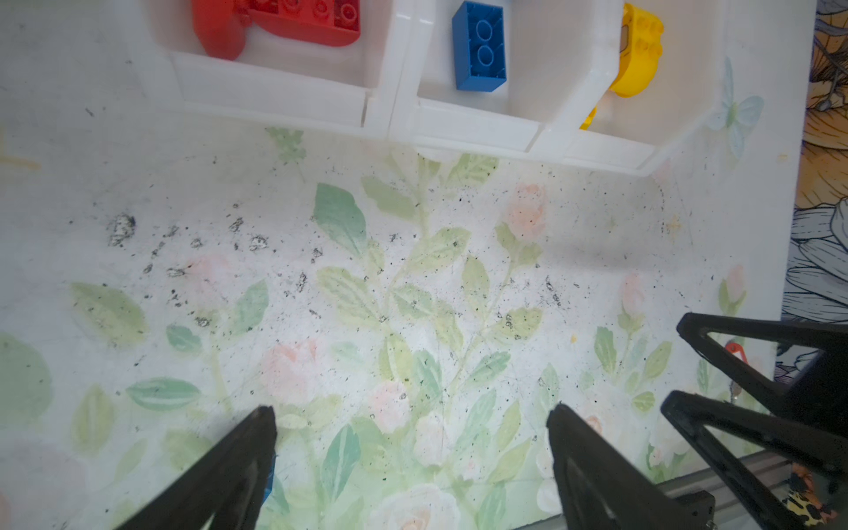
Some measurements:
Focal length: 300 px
After rotating the image 180 degrees, does the blue lego at (478,19) appear to the left of the small yellow lego at (643,28)?

no

Starting at the small yellow lego at (643,28) in the picture, which horizontal direction leads away from the blue lego at (478,19), left or right?

right

Seen from the wrist camera, if a straight sideways move brings the gripper against the red lego at (316,20), which side of the red lego at (316,20), left or right, stays untouched?

left

